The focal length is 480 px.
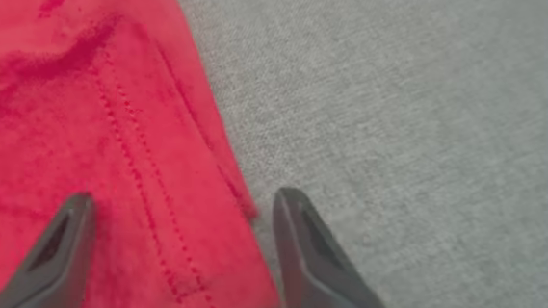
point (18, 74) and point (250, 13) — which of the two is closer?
point (18, 74)

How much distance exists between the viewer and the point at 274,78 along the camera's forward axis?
0.13 m

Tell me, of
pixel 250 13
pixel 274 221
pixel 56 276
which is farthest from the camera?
pixel 250 13

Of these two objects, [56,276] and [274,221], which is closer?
[56,276]

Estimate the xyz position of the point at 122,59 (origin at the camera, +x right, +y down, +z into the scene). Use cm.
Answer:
(-4.0, -2.6, 12.3)

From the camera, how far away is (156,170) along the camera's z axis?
0.11 metres

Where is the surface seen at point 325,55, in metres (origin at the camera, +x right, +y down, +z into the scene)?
(0.013, -0.026, 0.129)

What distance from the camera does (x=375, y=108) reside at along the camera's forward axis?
0.12 m

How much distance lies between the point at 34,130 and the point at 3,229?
26mm

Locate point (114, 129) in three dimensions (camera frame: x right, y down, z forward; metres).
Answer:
(-0.040, -0.006, 0.114)

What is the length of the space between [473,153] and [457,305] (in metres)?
0.04

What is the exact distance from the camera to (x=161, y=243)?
0.10 m

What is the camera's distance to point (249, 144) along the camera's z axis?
0.384ft

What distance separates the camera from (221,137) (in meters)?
0.12

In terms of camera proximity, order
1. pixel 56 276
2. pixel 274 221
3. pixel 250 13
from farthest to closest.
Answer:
pixel 250 13 > pixel 274 221 > pixel 56 276

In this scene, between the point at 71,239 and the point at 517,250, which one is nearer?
the point at 71,239

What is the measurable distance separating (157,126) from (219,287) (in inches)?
1.66

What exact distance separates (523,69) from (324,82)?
0.05 meters

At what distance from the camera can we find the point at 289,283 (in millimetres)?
92

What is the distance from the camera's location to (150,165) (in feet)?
0.36

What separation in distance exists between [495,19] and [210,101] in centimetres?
7.7

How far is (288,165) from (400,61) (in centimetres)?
4.1

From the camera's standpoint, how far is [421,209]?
111 millimetres
